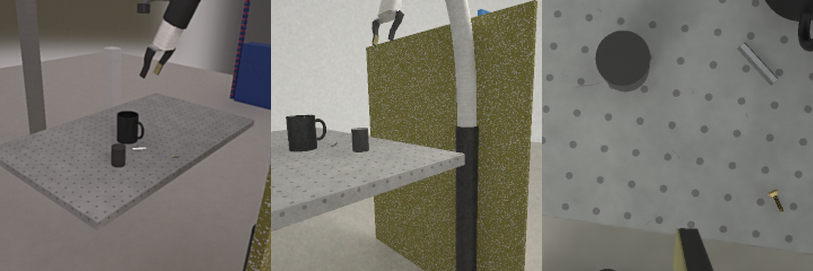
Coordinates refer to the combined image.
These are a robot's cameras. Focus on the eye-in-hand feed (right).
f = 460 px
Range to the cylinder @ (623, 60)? Around 0.381 m.
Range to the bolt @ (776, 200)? Around 0.448 m.
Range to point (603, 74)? Around 0.380 m.
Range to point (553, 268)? Around 1.211 m.
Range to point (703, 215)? Around 0.450 m.
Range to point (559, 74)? Around 0.438 m.
